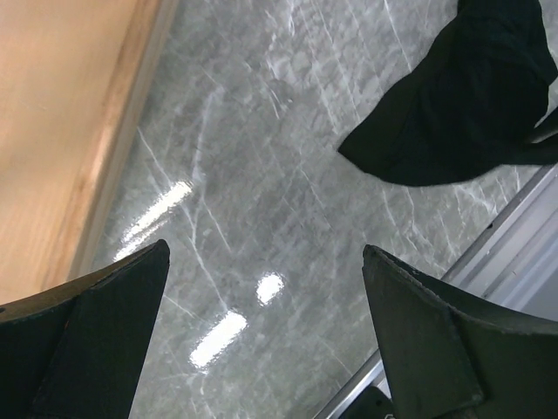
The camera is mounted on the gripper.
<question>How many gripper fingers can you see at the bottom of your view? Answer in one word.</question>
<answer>Two</answer>
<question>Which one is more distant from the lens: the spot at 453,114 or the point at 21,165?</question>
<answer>The spot at 453,114, by depth.</answer>
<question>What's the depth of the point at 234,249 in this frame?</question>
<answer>Approximately 34.1 cm.</answer>
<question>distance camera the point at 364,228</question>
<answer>The camera is 36.2 cm from the point at 364,228.</answer>
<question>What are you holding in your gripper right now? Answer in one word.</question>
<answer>Nothing</answer>
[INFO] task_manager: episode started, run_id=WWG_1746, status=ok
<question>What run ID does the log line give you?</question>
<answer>The run ID is WWG_1746.</answer>
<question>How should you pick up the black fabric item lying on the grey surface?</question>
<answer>Lower your open fingers over a raised fold, pinch the fabric gently and lift it slowly.</answer>
